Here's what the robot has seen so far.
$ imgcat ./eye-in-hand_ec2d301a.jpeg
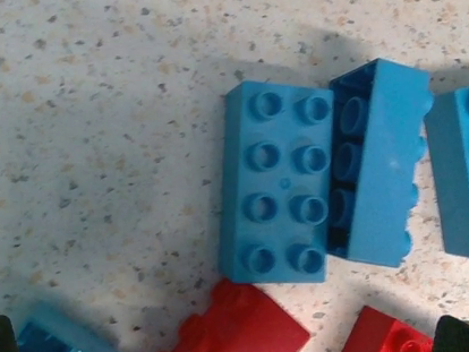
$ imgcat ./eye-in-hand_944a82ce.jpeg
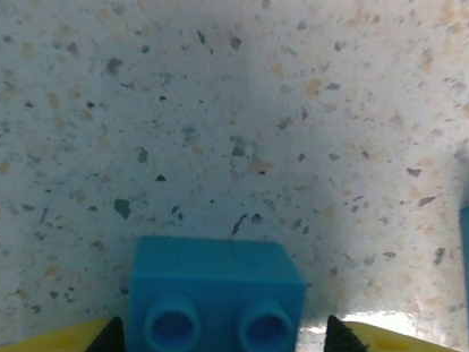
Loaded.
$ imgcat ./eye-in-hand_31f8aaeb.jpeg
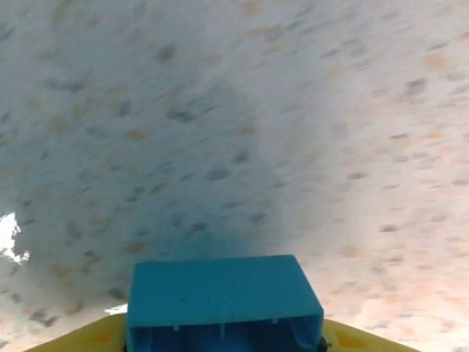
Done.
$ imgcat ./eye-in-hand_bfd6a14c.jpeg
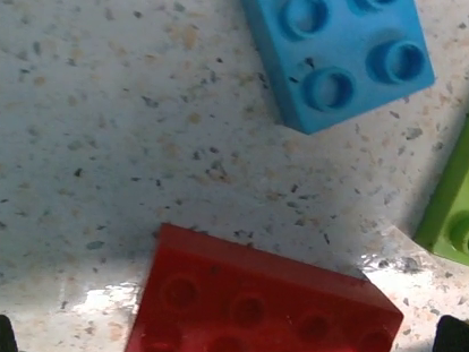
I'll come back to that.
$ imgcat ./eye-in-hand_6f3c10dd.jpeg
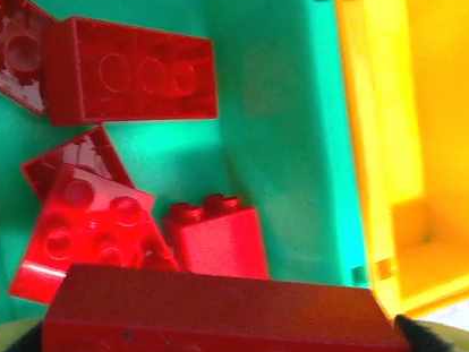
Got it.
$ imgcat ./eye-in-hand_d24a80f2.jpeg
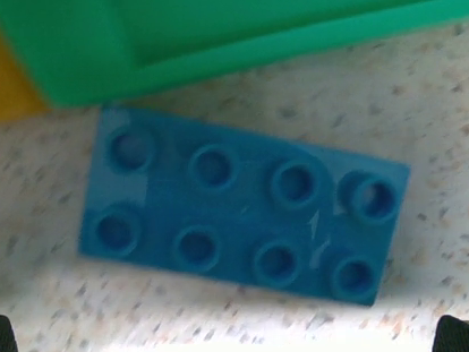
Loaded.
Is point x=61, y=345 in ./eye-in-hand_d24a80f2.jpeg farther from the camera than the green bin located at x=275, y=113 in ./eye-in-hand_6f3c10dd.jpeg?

No.

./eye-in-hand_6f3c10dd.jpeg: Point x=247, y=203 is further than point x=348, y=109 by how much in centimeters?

About 5.0 cm.

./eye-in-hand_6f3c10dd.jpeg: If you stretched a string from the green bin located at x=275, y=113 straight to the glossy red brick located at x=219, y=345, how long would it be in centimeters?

About 9.6 cm.

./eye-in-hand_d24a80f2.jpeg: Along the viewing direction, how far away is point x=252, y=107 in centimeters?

About 10.5 cm.

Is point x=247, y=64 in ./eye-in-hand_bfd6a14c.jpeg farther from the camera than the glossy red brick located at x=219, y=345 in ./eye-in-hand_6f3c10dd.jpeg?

Yes.

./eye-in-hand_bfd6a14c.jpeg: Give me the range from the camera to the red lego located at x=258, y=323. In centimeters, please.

About 10.3 cm.

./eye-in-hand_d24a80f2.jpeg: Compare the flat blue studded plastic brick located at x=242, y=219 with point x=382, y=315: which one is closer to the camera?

The flat blue studded plastic brick located at x=242, y=219.

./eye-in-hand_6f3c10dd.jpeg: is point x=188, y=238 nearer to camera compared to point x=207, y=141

Yes.

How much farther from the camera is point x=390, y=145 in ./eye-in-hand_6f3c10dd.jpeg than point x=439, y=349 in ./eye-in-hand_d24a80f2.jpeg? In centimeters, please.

15.1 cm.

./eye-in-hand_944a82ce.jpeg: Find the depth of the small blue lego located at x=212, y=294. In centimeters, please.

About 7.8 cm.

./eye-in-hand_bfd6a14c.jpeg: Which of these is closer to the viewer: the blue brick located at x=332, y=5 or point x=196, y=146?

The blue brick located at x=332, y=5.

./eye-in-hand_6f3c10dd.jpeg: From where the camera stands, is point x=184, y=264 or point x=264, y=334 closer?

Point x=264, y=334.

